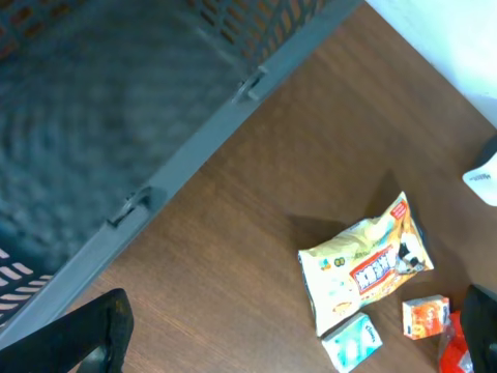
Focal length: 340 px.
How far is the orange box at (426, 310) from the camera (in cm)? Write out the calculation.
Real size ≈ 5.9 cm
Edges: (425, 297), (428, 335)
Size in pixels = sqrt((428 - 425)^2 + (335 - 297)^2) = 38 px
Depth = focal length * real size / size in pixels = 340 * 5.9 / 38 = 52.8 cm
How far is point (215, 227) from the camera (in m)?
0.465
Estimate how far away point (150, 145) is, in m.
0.427
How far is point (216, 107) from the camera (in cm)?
45.8
